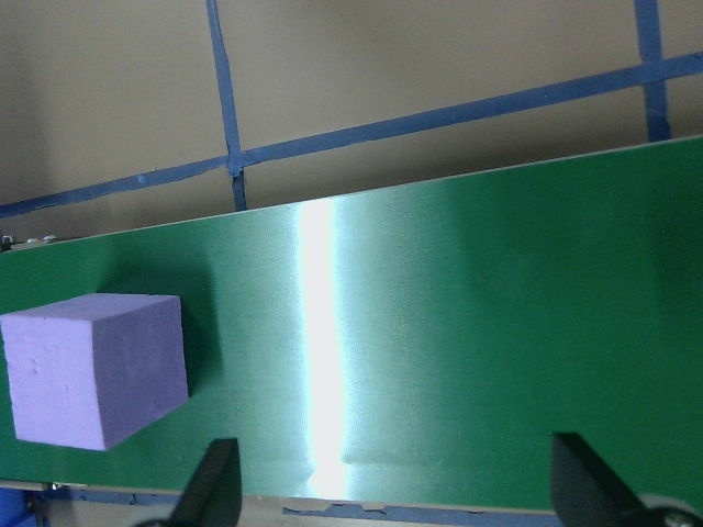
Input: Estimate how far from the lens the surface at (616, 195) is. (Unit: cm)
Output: About 20.0 cm.
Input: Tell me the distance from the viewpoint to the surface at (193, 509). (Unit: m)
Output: About 0.110 m.
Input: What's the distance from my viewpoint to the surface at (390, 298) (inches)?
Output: About 9.2 in.
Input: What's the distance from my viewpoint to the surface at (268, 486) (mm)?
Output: About 265 mm.
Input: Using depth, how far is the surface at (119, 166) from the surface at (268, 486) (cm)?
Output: About 24.1 cm.
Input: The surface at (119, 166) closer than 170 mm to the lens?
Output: Nope.
